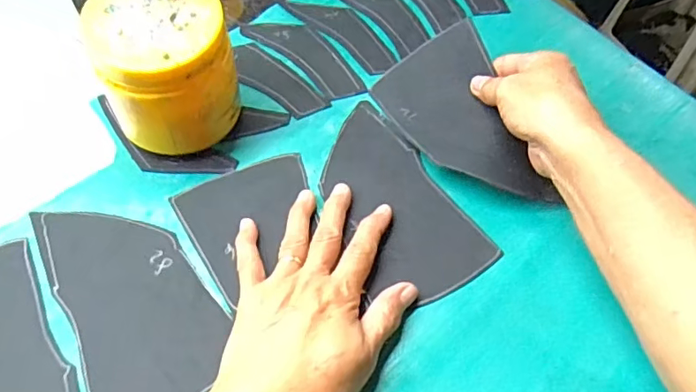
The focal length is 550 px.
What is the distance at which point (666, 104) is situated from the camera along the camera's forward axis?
0.450 meters

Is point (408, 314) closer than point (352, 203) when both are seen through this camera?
Yes

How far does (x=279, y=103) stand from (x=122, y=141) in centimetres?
12.6

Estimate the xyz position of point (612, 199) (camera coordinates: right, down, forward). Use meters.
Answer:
(0.149, 0.002, 0.306)

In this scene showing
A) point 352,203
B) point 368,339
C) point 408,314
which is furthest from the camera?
point 352,203

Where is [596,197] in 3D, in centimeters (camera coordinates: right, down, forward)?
(14.3, 0.1, 31.4)

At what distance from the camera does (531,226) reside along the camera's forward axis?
382mm

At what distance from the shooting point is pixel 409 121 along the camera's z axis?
433 mm

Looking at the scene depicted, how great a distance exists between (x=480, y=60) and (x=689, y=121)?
0.178 m

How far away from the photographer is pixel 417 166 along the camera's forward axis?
41.7 cm

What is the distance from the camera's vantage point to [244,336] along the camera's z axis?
1.040ft

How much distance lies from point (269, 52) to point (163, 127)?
13.9 cm

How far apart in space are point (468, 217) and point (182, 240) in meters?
0.202

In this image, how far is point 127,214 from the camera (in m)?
0.385

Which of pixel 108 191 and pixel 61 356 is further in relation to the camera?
pixel 108 191

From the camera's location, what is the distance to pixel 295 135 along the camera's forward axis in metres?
0.432

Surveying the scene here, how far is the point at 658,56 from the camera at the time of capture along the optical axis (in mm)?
1504

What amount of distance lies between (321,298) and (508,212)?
0.512ft

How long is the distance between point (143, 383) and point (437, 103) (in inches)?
11.34

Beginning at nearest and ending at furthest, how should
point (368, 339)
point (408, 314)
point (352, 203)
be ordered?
point (368, 339) < point (408, 314) < point (352, 203)

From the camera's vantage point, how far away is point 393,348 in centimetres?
33.8

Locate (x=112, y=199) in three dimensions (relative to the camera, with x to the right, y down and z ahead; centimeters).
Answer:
(-17.0, 0.3, 39.3)

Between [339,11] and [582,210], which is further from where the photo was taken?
[339,11]
